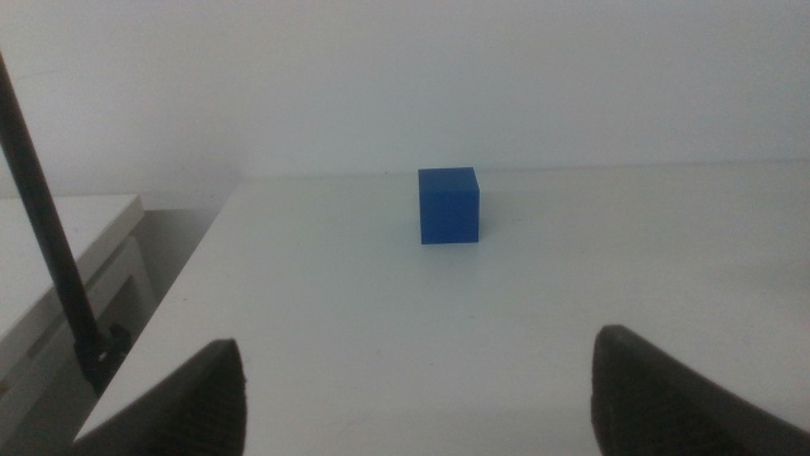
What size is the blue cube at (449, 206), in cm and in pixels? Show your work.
Actual size ≈ 6.7 cm
Edge pixels: (448, 169), (451, 243)
Size in the image = √((451 − 448)² + (243 − 169)²) = 74 px
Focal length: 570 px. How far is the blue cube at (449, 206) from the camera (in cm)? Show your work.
Depth = focal length × actual size / size in the image = 570 × 6.7 / 74 = 51.6 cm
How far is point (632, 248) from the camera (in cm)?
48.0
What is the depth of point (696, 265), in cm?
45.2
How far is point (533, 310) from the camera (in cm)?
41.2
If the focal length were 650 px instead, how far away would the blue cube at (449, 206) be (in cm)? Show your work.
Depth = focal length × actual size / size in the image = 650 × 6.7 / 74 = 58.9 cm
